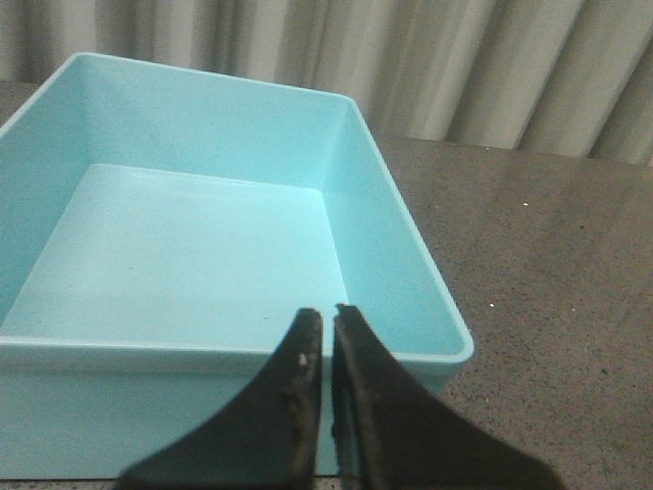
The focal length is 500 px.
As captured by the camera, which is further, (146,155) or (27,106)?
(146,155)

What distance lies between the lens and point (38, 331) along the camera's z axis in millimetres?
291

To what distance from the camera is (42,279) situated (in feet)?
1.06

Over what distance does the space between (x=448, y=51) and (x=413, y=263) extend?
0.46 metres

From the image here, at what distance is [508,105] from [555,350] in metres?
0.43

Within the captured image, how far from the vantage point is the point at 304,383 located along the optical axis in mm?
78

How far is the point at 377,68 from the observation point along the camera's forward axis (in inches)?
24.91

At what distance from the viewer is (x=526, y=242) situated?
518 mm

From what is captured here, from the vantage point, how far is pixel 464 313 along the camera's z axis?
397 millimetres

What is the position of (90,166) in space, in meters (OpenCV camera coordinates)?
(-0.207, -0.050, 0.443)

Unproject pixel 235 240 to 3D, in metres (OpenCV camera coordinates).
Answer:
(-0.074, 0.013, 0.402)

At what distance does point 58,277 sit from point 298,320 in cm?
28.2

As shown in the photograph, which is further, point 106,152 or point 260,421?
point 106,152

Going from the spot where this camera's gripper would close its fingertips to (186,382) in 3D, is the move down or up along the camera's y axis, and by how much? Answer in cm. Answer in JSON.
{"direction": "down", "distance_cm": 2.8}

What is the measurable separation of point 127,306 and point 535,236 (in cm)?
40.7

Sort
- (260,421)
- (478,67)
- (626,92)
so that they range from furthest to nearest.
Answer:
(626,92) → (478,67) → (260,421)

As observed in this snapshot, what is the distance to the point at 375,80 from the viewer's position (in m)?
0.64

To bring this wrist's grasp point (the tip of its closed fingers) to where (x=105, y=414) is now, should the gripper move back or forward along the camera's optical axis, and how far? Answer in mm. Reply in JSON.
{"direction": "forward", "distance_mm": 86}

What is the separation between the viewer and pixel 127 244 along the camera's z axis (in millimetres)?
370

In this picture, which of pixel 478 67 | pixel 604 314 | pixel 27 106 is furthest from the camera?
pixel 478 67

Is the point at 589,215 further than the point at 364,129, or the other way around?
the point at 589,215

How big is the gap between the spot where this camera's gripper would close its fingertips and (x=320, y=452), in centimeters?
15.0

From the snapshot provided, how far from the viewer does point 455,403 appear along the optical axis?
0.32m

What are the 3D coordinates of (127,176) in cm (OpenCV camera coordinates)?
(-17.5, -4.2, 44.3)

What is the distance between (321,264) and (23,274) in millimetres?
202

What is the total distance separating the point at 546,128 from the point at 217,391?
710 mm

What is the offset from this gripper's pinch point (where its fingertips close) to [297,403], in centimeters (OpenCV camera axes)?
(-0.4, -0.8, -4.5)
